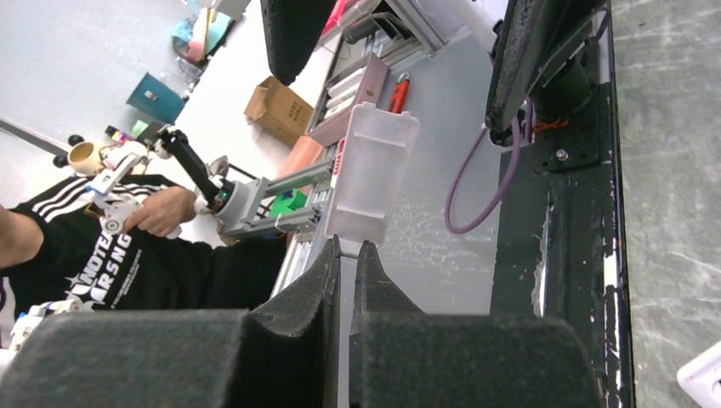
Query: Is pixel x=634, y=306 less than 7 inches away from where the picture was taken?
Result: No.
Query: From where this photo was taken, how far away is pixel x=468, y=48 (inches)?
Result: 26.3
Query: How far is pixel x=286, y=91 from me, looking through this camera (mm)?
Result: 2742
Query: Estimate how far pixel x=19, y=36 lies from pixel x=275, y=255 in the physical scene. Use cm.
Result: 244.7
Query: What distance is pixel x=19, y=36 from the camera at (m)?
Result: 2.181
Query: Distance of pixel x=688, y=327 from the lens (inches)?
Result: 10.9
